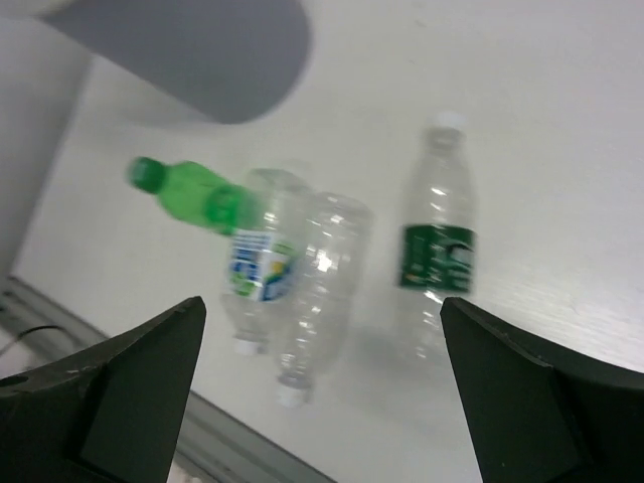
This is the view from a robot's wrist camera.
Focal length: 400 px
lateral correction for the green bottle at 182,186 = 0.134 m left
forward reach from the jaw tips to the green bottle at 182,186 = 0.213 m
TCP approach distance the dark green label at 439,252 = 0.139 m
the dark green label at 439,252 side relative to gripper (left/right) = right
